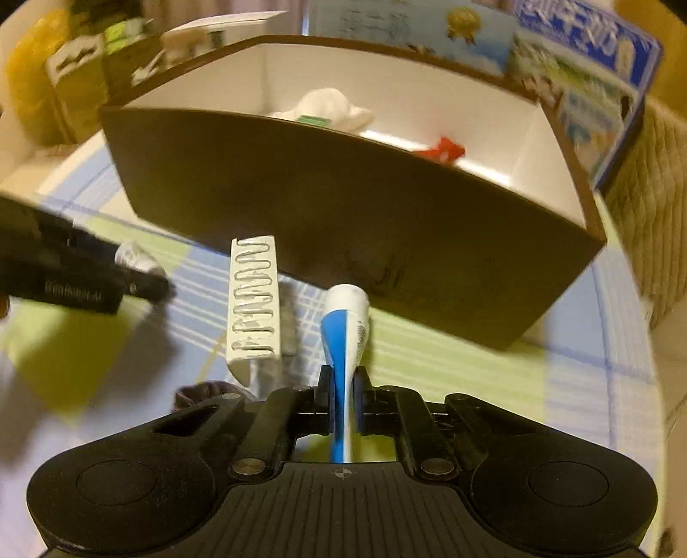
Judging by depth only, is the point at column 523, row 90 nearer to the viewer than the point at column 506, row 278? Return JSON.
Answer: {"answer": false}
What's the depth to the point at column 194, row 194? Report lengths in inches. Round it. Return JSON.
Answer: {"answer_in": 8}
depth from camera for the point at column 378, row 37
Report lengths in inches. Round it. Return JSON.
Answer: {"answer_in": 13}
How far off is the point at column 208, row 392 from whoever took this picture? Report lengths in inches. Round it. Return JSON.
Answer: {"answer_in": 6}
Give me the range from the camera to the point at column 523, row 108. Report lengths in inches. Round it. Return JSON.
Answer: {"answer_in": 10}
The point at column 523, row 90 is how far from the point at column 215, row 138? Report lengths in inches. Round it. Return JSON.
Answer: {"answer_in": 12}
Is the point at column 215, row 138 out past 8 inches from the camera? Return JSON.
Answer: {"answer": false}
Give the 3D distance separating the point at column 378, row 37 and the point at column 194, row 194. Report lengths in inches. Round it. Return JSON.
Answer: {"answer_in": 14}
